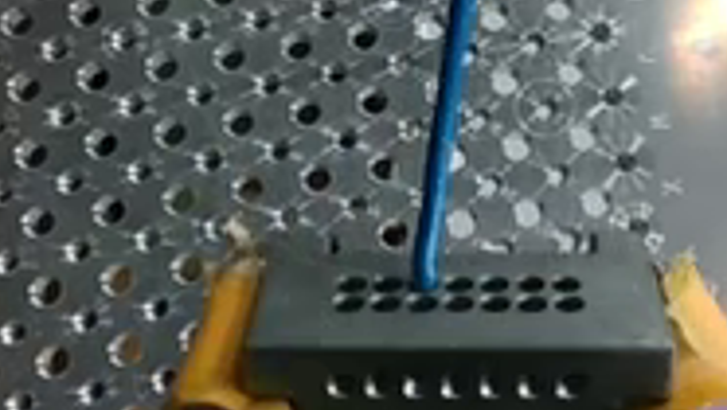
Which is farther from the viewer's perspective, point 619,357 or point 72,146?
point 72,146

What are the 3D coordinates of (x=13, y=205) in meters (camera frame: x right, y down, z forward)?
(-0.100, 0.000, 0.346)

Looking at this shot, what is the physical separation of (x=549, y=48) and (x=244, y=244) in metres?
0.106

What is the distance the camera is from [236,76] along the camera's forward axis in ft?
1.141

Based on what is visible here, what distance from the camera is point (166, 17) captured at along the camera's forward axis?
13.81 inches

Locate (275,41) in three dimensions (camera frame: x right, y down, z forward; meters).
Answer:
(-0.026, -0.049, 0.349)

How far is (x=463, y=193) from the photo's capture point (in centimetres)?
34.1

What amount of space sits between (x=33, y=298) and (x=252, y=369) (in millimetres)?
247

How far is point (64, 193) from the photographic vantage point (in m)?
0.346

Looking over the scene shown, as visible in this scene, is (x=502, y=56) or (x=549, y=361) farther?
(x=502, y=56)

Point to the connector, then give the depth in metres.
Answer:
(463, 341), 0.108 metres

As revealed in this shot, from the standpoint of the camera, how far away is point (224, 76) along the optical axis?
13.70 inches

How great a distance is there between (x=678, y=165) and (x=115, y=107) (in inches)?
6.53

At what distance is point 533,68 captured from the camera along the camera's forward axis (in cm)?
34.5

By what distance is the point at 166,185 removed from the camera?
1.131 ft

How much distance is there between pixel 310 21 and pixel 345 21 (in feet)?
0.034

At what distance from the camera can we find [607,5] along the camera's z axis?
347 millimetres
